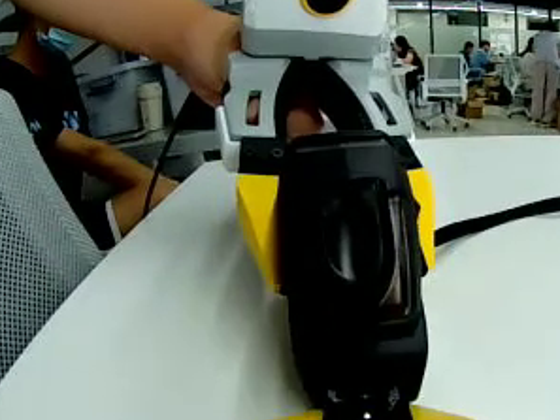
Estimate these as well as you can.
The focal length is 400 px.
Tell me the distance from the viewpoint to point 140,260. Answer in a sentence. I'd estimate 27.3 cm.
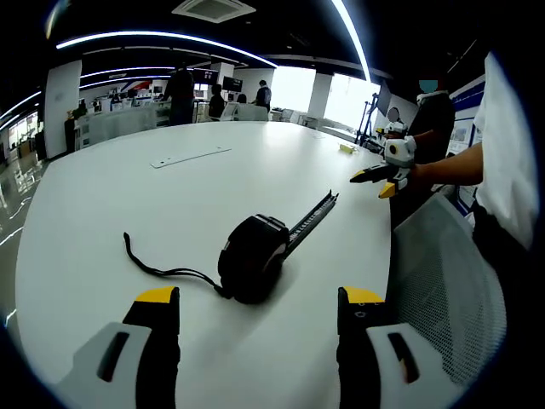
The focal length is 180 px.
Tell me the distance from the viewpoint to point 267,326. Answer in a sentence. I'd estimate 16.0 cm.
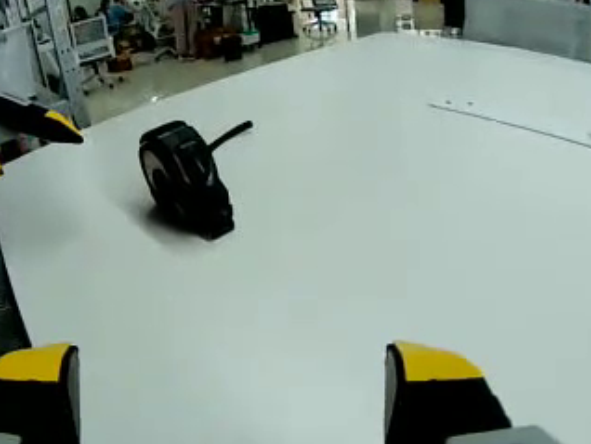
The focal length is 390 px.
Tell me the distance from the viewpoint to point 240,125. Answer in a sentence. I'd estimate 50.8 cm.
